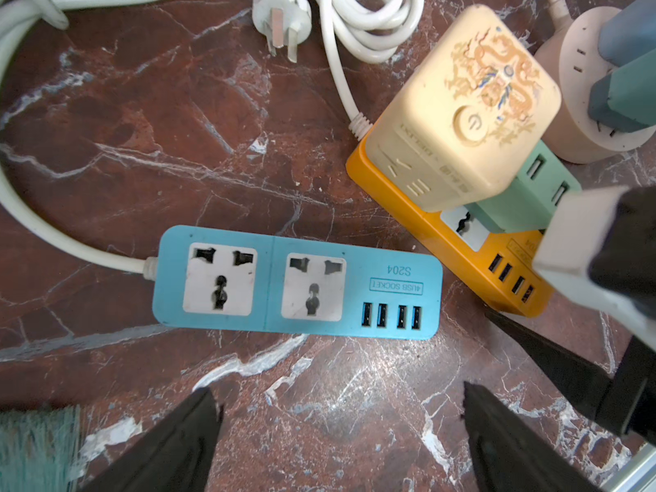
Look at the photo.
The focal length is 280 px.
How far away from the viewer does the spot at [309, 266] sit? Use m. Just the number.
0.154

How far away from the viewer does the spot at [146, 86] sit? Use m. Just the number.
0.171

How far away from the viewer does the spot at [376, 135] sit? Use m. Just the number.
0.132

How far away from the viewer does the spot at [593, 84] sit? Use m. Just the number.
0.187

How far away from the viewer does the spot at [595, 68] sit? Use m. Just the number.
0.190

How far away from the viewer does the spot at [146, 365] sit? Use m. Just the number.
0.168

